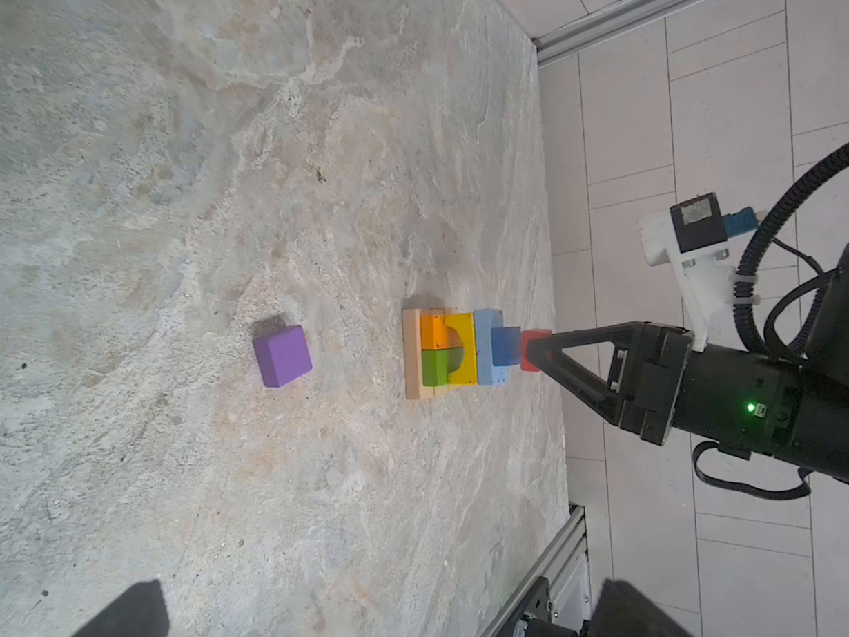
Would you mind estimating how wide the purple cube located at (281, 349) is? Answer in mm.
about 32 millimetres
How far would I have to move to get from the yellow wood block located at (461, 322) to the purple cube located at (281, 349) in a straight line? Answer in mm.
about 177 millimetres
